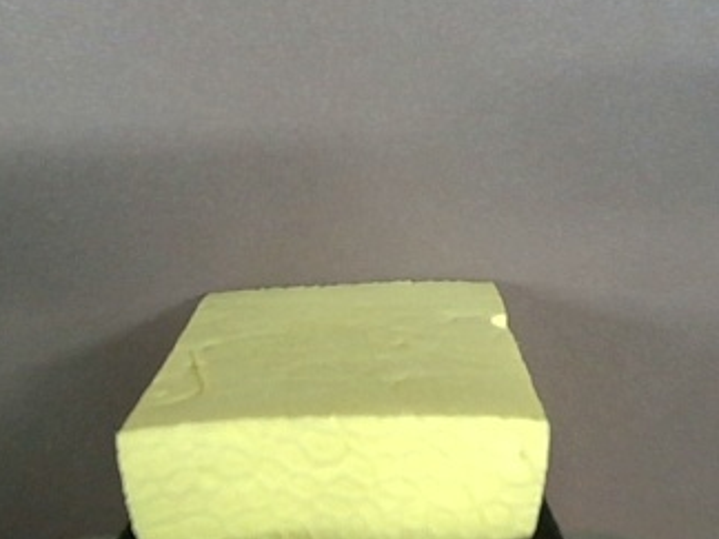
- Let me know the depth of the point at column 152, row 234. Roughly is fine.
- Depth: 18 cm.
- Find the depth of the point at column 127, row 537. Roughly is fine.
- That's 13 cm.
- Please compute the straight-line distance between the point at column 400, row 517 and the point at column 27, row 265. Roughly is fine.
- approx 10 cm
